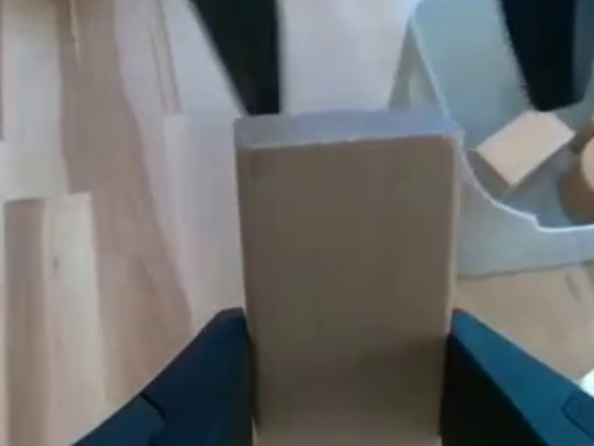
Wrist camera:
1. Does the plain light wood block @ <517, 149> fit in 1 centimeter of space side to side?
no
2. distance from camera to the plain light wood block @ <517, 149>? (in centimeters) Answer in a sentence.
The plain light wood block @ <517, 149> appears at a camera distance of 37.9 centimeters.
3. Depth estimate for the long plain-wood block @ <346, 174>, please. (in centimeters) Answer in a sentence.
The distance from the camera to the long plain-wood block @ <346, 174> is 8.9 centimeters.
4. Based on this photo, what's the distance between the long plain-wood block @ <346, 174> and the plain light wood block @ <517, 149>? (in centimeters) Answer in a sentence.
The real-world distance between the long plain-wood block @ <346, 174> and the plain light wood block @ <517, 149> is approximately 32.0 centimeters.
